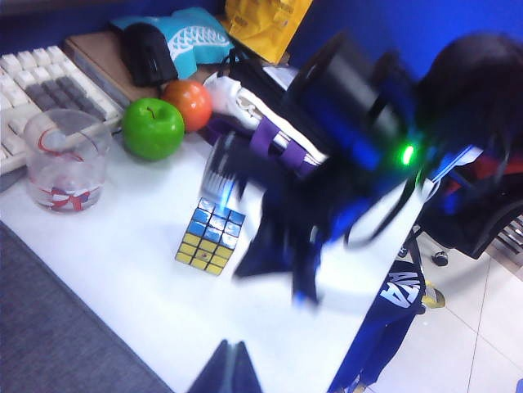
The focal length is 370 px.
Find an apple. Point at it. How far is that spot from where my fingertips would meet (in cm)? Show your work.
Where the fingertips would meet: at (232, 346), depth ≈ 9.5 cm
Apple: at (153, 127), depth ≈ 46.9 cm
Forward = object depth - fingertip depth = 46.9 - 9.5 = 37.4 cm
Right of the fingertips ≈ -13.6 cm
Down from the fingertips ≈ -12.6 cm
Straight-line distance = sqrt(forward^2 + right^2 + down^2) = sqrt(37.4^2 + (-13.6)^2 + (-12.6)^2) = 41.7 cm
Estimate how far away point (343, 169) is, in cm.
27.8
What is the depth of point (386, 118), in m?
0.239
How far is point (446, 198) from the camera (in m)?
1.377
